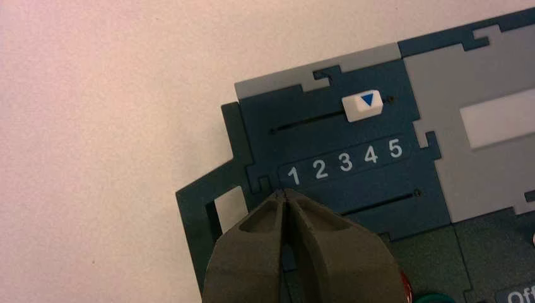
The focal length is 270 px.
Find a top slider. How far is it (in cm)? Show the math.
Position in the image: (362, 105)
Endpoints: (344, 110), (382, 100)
Size in the image = √((382 - 344)² + (110 - 100)²) = 39 px
Real size ≈ 1.9 cm
Depth = focal length · real size / size in the image = 270 · 1.9 / 39 = 13.2 cm
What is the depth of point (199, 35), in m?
0.249
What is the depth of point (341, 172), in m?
0.154
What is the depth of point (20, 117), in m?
0.244
